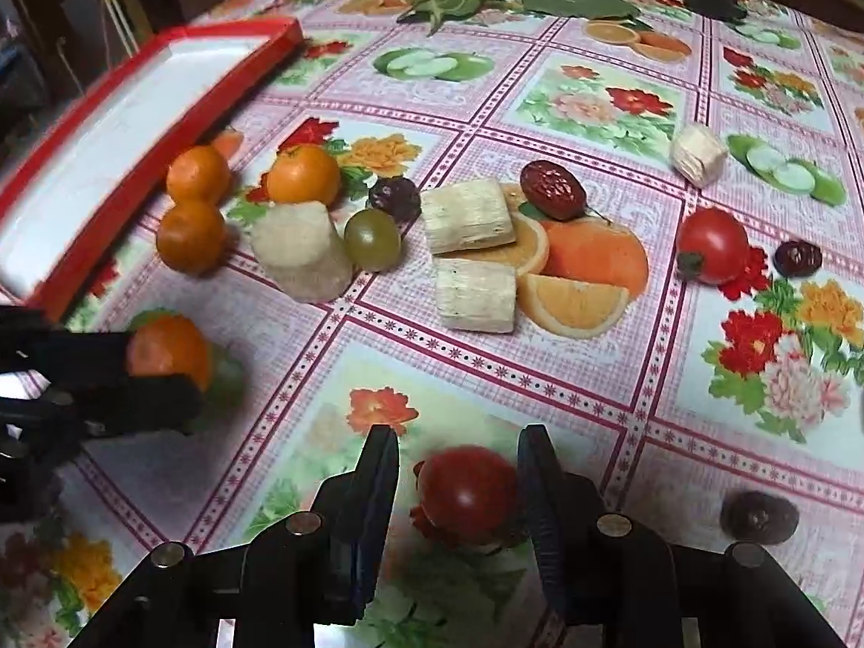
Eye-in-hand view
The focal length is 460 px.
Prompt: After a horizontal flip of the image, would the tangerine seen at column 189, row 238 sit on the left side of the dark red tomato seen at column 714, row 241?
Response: No

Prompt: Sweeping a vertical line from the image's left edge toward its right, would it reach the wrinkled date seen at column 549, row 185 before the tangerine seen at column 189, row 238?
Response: No

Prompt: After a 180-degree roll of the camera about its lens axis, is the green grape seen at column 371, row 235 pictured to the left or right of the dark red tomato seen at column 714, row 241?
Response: Right

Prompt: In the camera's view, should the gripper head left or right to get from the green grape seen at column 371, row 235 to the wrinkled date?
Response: Right

